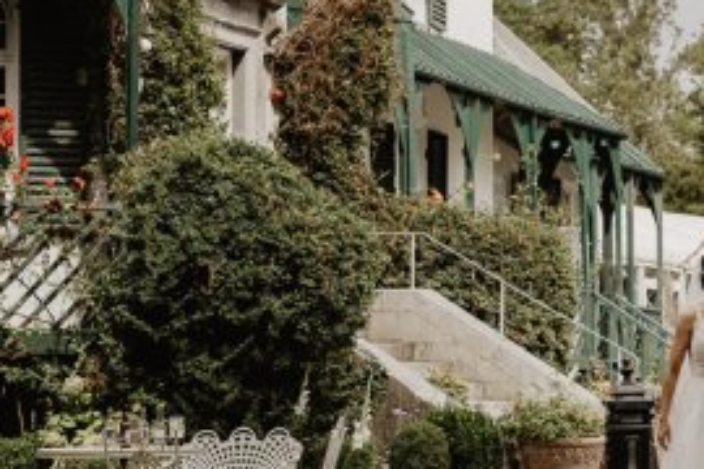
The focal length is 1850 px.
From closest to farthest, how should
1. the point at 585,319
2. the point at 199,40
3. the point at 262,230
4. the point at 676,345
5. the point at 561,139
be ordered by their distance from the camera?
the point at 676,345 < the point at 262,230 < the point at 199,40 < the point at 585,319 < the point at 561,139

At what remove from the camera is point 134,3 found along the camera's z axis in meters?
16.3

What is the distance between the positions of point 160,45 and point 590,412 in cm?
529

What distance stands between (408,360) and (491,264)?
225 centimetres

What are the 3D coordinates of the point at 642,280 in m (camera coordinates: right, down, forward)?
(6.05, 0.94, 38.16)

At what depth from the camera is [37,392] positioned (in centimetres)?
1491

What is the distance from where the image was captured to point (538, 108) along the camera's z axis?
25727 mm

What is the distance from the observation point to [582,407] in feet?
53.4

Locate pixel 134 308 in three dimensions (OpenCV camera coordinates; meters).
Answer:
(-1.62, 0.56, 13.97)

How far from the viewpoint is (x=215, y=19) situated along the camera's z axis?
1888cm

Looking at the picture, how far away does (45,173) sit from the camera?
55.4 feet

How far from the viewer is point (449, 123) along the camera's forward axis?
87.9ft

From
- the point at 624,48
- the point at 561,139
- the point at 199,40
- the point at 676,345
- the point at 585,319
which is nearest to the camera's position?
the point at 676,345

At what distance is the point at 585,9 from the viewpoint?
58156 millimetres

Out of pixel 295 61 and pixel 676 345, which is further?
pixel 295 61

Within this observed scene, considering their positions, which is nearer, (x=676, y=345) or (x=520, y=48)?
(x=676, y=345)

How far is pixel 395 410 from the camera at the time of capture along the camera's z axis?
1651 centimetres

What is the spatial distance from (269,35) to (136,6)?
13.3 ft

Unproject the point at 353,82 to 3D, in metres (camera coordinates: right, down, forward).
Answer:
(0.02, -1.65, 20.19)

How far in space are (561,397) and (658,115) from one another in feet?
137

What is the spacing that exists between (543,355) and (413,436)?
5.25 metres

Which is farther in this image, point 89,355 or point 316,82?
point 316,82

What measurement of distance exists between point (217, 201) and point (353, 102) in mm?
6376
